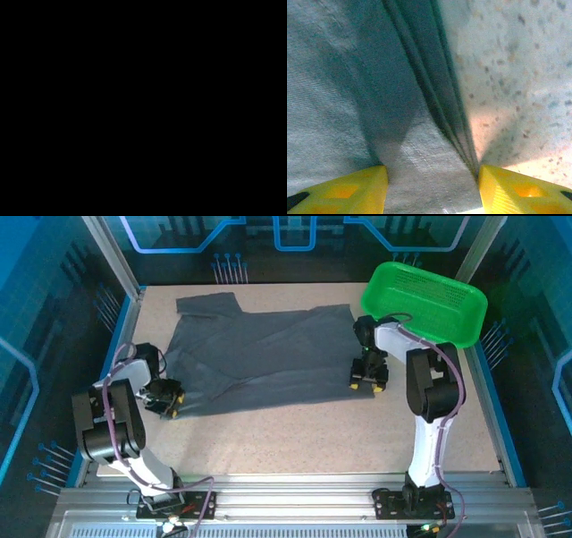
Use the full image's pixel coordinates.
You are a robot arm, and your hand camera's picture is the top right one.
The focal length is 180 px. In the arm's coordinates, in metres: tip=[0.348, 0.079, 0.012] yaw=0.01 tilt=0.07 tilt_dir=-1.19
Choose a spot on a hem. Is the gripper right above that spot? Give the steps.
Hem: at (434, 147)
Going straight down, the gripper lands at: (432, 173)
Gap right in the image: about 0.001 m
Gap up in the image: about 0.019 m
Image right, in the arm's axes = (cos(yaw), sin(yaw)) = (cos(0.01), sin(0.01)) = (1.000, 0.010)
Image up, in the arm's axes = (-sin(yaw), cos(yaw)) = (-0.010, 1.000)
Move = gap right * image right + gap up * image up = 0.001 * (1.000, 0.010) + 0.019 * (-0.010, 1.000) = (0.001, 0.019) m
Target = tip + move = (0.348, 0.079) + (0.001, 0.019) = (0.349, 0.098) m
Length of the move = sqrt(0.001^2 + 0.019^2) = 0.019 m
Lined up (within 0.02 m)? 0.019 < 0.02, so yes
